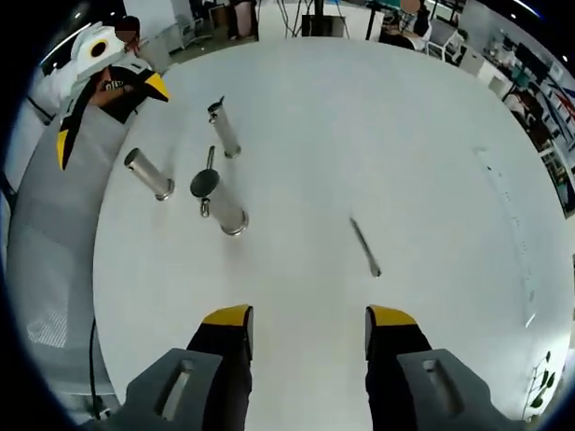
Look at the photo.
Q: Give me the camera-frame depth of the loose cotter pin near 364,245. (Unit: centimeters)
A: That's 15.1 centimeters.
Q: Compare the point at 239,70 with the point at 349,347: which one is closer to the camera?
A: The point at 349,347 is nearer the lens.
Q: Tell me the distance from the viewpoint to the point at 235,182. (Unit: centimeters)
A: Looks like 18.3 centimeters.
